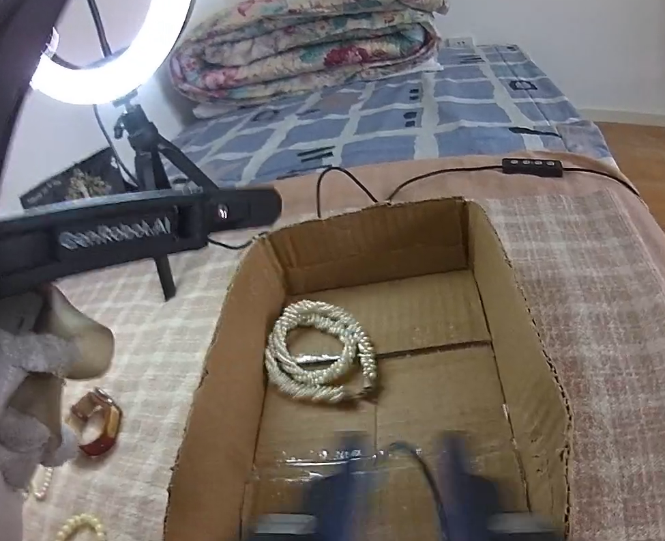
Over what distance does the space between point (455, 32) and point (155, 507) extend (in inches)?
60.65

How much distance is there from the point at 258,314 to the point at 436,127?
47.7 cm

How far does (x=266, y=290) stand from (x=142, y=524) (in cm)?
19.1

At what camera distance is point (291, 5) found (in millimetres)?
887

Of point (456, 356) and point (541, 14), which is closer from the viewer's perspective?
point (456, 356)

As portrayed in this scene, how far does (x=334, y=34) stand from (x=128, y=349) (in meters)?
0.895

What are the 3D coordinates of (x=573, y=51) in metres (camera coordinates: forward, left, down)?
(1.177, -0.801, -0.826)

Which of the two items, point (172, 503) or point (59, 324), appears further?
point (172, 503)

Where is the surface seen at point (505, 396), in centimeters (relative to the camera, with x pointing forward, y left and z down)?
(21.6, -9.7, 7.0)

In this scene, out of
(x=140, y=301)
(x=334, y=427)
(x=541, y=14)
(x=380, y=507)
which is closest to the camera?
(x=380, y=507)

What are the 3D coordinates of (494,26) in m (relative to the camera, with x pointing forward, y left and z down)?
(1.222, -0.514, -0.880)

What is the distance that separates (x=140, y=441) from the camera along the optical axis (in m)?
0.274

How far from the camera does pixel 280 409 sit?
0.258m

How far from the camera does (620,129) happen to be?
1213mm

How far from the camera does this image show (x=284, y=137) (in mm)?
773

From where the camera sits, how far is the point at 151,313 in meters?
0.403

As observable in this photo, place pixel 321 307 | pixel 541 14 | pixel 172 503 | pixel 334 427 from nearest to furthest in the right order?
1. pixel 172 503
2. pixel 334 427
3. pixel 321 307
4. pixel 541 14

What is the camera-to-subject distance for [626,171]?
0.987 m

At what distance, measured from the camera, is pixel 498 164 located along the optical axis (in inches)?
17.33

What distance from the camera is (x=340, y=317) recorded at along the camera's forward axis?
0.960 feet

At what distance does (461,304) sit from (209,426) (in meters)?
0.185

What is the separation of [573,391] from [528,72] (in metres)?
0.917

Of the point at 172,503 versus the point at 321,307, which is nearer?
the point at 172,503
